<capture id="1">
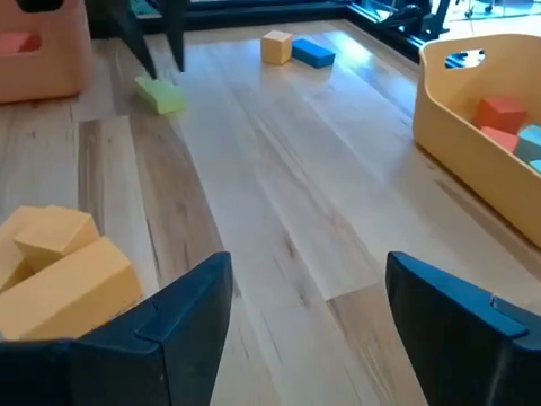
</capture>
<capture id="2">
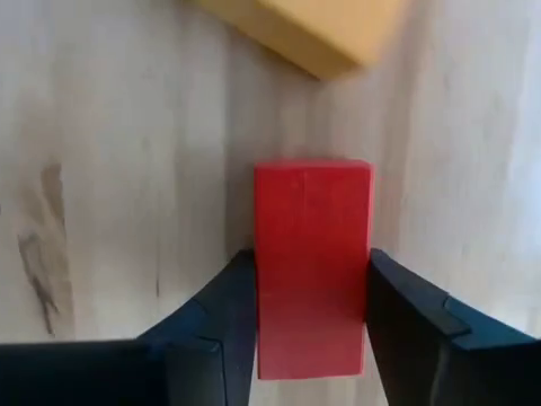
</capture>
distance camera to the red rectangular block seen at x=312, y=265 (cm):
9.2
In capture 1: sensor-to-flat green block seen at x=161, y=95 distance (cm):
37.0
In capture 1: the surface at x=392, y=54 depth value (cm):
50.1
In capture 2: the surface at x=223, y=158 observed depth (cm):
9.5
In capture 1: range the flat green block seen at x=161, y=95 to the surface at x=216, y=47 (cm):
16.3
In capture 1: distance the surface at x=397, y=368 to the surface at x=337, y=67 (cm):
37.7
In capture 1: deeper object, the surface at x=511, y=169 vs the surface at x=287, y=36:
surface at x=287, y=36
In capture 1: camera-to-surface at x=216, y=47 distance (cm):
49.3
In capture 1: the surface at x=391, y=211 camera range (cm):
27.0
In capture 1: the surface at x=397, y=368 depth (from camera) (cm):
18.4
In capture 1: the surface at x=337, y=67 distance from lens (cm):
46.1
